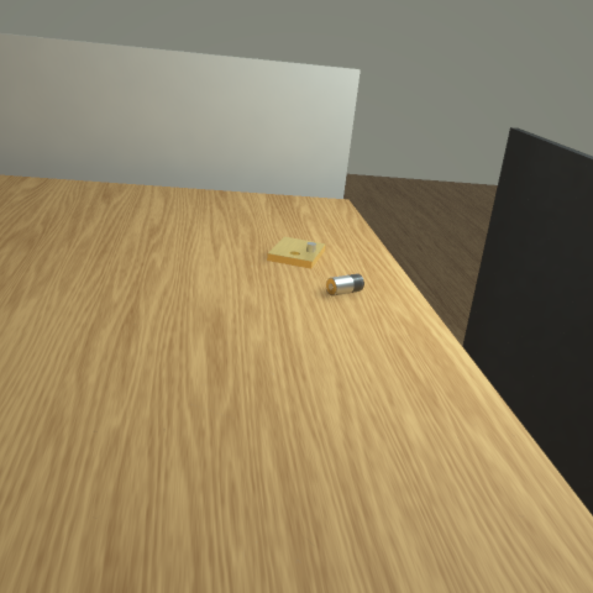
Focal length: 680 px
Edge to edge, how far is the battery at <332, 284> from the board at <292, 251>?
9 centimeters
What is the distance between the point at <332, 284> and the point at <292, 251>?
16 centimeters
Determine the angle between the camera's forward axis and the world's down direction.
68°
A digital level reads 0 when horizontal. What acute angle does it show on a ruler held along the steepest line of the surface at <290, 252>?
2°
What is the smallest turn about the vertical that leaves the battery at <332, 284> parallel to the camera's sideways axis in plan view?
34°
